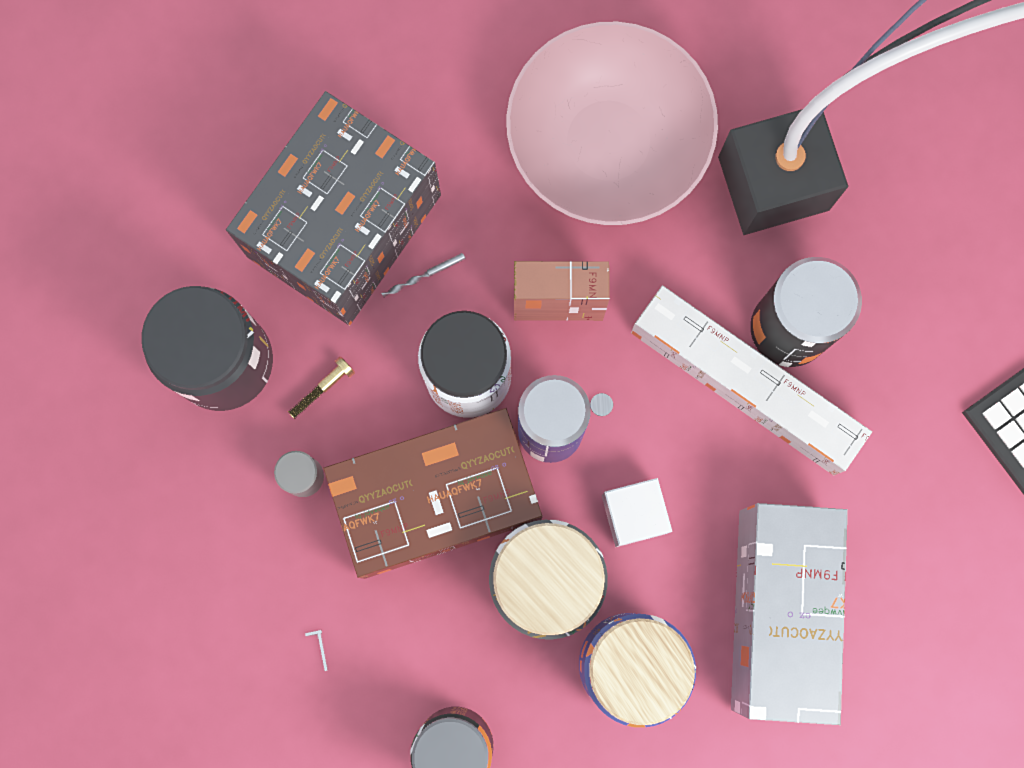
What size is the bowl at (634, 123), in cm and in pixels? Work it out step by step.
Real size ≈ 17.1 cm
Opposite edges: (507, 123), (717, 123)
Apparent size = 717 - 507 = 210 px
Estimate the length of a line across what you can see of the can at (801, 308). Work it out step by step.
Real size ≈ 6.3 cm
Opposite edges: (775, 282), (835, 342)
Apparent size = sqrt((835 - 775)^2 + (342 - 282)^2) = 85 px
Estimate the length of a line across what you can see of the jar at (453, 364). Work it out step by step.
Real size ≈ 6.8 cm
Opposite edges: (419, 364), (510, 364)
Apparent size = 510 - 419 = 91 px
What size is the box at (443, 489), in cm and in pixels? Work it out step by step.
Real size ≈ 14.9 cm
Opposite edges: (341, 523), (524, 463)
Apparent size = sqrt((524 - 341)^2 + (523 - 463)^2) = 193 px
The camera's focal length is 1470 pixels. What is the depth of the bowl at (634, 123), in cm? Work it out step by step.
Distance from the camera = focal length * real size / apparent size = 1470 * 17.1 / 210 = 119.7 cm
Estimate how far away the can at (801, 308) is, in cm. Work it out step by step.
Distance from the camera = focal length * real size / apparent size = 1470 * 6.3 / 85 = 109.0 cm
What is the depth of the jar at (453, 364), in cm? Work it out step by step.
Distance from the camera = focal length * real size / apparent size = 1470 * 6.8 / 91 = 109.8 cm
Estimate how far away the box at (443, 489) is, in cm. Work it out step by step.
Distance from the camera = focal length * real size / apparent size = 1470 * 14.9 / 193 = 113.5 cm
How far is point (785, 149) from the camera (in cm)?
114.1
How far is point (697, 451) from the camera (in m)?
1.206
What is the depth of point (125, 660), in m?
1.183
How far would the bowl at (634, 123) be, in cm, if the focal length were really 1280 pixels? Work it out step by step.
Distance from the camera = focal length * real size / apparent size = 1280 * 17.1 / 210 = 104.2 cm
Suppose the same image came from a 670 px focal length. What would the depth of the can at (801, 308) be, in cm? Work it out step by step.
Distance from the camera = focal length * real size / apparent size = 670 * 6.3 / 85 = 49.7 cm
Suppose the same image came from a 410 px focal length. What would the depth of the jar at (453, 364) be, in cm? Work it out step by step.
Distance from the camera = focal length * real size / apparent size = 410 * 6.8 / 91 = 30.6 cm
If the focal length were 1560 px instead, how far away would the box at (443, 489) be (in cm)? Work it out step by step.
Distance from the camera = focal length * real size / apparent size = 1560 * 14.9 / 193 = 120.4 cm
